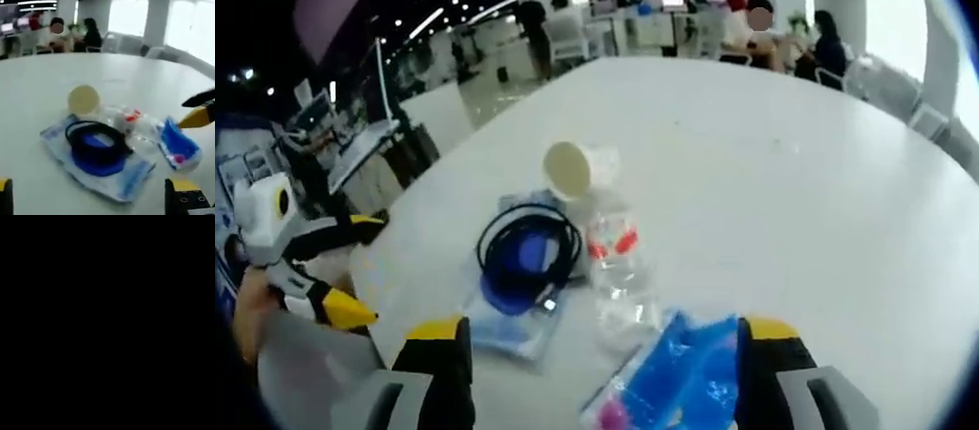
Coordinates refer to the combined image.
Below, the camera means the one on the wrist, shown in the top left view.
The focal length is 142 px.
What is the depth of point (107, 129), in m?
0.301
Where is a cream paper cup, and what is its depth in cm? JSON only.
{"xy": [84, 100], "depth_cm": 31.3}
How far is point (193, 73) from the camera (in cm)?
114.8
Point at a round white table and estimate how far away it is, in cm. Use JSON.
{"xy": [2, 124], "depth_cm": 31.0}
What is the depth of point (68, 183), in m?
0.214
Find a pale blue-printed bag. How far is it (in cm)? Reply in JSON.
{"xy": [99, 168], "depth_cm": 22.9}
